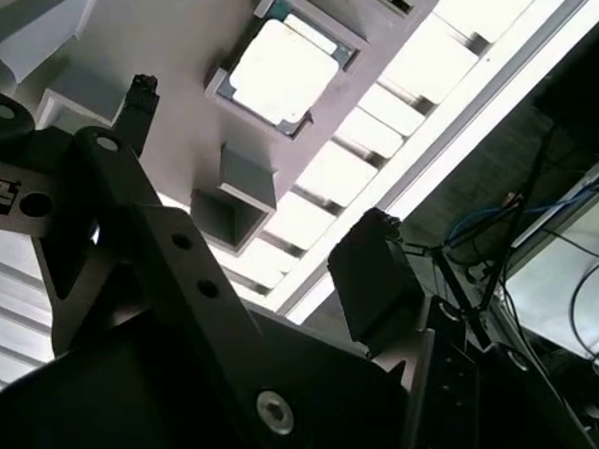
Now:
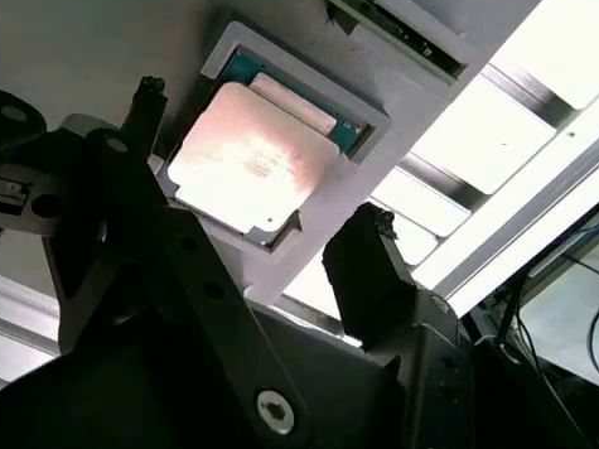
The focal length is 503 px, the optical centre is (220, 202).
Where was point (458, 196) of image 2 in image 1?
[417, 107]
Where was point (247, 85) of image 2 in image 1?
[282, 21]
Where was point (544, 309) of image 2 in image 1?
[528, 281]
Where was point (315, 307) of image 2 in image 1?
[319, 194]
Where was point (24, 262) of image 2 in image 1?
hidden
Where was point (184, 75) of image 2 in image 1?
[242, 15]
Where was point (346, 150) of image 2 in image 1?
[342, 66]
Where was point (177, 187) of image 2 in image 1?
[234, 90]
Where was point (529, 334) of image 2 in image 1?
[513, 304]
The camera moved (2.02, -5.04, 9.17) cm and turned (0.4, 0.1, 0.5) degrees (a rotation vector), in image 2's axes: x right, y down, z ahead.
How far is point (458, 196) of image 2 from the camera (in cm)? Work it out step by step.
In image 1: (417, 107)
Lens distortion: small
Without the rotation = (417, 107) rotated by (-0.4, -0.1, -0.5) degrees = (415, 109)
Shift in y = 109 − 196 = -87 px
Pixels from centre = 109 − 202 = -93 px
Depth = (focal length × move down − pixels from centre × move ahead) ÷ shift = (503 × (-5.04) − (-93) × 9.17) ÷ (-87) = (-2535.12 − (-852.81)) ÷ (-87) = -1682.31 ÷ (-87) = 19.3 cm
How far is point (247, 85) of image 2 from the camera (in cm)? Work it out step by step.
In image 1: (282, 21)
Lens distortion: small
Without the rotation = (282, 21) rotated by (-0.4, -0.1, -0.5) degrees = (279, 24)
Shift in y = 24 − 85 = -61 px
Pixels from centre = 24 − 202 = -178 px
Depth = (focal length × move down − pixels from centre × move ahead) ÷ shift = (503 × (-5.04) − (-178) × 9.17) ÷ (-61) = (-2535.12 − (-1632.26)) ÷ (-61) = -902.86 ÷ (-61) = 14.8 cm
